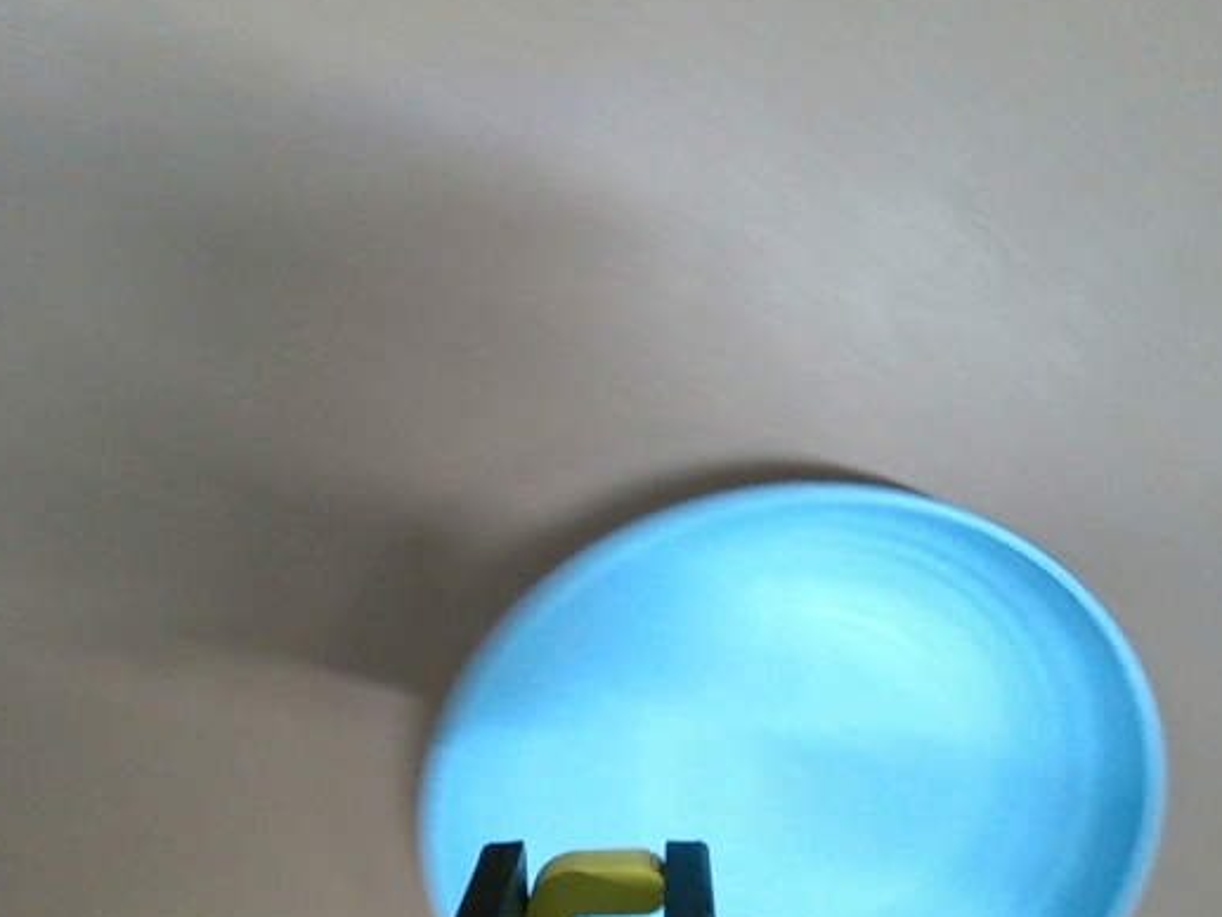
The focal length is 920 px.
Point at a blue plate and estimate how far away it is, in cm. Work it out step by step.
Position in the image: (847, 686)
Endpoints: (470, 666), (1162, 798)
Apparent size = sqrt((1162 - 470)**2 + (798 - 666)**2) = 704 px
Physical size ~ 18.5 cm
Distance from the camera = focal length * physical size / apparent size = 920 * 18.5 / 704 = 24.2 cm
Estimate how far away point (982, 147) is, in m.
0.214
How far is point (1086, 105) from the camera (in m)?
0.212
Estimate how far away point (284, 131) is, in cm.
20.4
